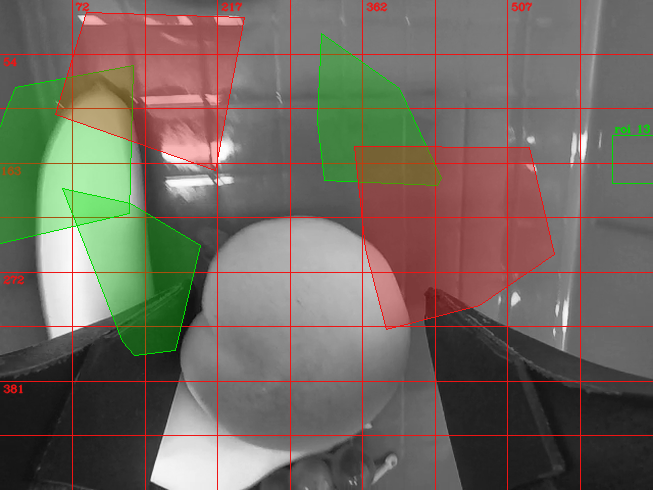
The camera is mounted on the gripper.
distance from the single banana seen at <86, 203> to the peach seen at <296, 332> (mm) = 74
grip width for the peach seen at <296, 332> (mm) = 67
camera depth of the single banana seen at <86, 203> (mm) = 120
